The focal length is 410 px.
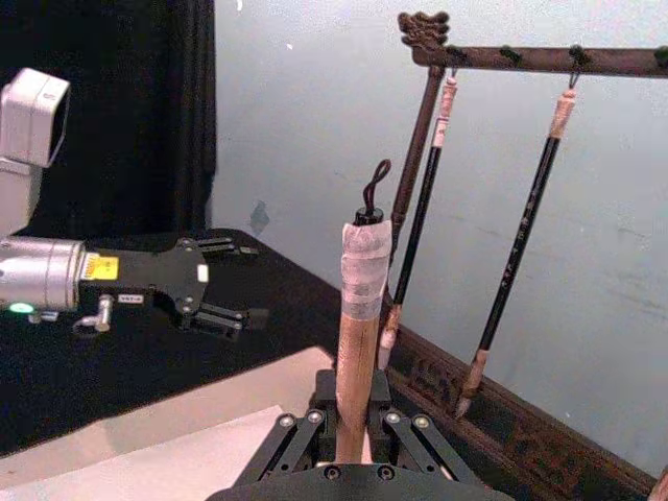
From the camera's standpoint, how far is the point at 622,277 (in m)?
0.391

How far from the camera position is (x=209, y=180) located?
0.974 metres

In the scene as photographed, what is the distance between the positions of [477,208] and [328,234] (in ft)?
0.899

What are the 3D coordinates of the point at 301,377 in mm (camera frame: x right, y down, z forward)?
(-34, 139, 453)

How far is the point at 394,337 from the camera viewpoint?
0.365 meters

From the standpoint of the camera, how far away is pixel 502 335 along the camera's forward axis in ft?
1.604

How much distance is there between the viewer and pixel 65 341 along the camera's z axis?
1.492 feet

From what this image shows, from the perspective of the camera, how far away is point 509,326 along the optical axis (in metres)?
0.481

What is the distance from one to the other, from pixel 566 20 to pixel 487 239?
23.6 cm

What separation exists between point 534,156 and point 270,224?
0.518 meters

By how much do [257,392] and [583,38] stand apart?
18.68 inches

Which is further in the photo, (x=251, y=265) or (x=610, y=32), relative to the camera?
(x=251, y=265)

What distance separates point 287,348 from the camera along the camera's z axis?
19.75 inches

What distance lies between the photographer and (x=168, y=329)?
501mm

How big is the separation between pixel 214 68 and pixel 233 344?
2.197 feet

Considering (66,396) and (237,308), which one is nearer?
(66,396)

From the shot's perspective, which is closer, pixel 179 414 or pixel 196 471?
pixel 196 471

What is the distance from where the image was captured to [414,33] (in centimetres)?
33.1

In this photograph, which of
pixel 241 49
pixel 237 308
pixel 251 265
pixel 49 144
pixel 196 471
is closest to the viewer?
pixel 49 144

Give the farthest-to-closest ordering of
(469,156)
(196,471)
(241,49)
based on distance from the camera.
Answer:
1. (241,49)
2. (469,156)
3. (196,471)

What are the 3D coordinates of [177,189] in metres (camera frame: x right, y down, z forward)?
(-0.351, -0.140, 0.936)

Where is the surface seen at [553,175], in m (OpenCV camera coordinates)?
(0.231, -0.078, 0.425)

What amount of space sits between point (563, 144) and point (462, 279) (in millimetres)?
192
